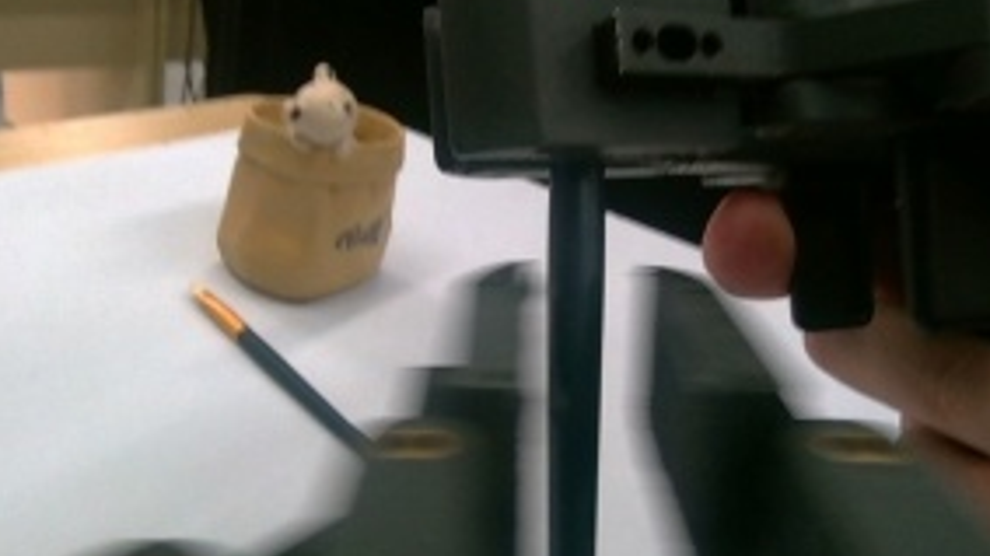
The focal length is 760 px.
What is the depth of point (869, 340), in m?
0.14
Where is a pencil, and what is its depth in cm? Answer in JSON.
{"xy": [267, 358], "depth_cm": 30.4}
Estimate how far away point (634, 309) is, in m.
0.43
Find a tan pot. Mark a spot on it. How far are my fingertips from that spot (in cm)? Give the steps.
Where the fingertips would meet: at (579, 365), depth ≈ 11.2 cm
Tan pot: at (306, 211), depth ≈ 33.5 cm
Ahead = object depth − fingertip depth = 33.5 − 11.2 = 22.3 cm
Right of the fingertips ≈ -9.9 cm
Down from the fingertips ≈ -5.5 cm
Distance = √(ahead² + right² + down²) = √(22.3² + (-9.9)² + (-5.5)²) = 25.0 cm
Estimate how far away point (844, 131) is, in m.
0.11
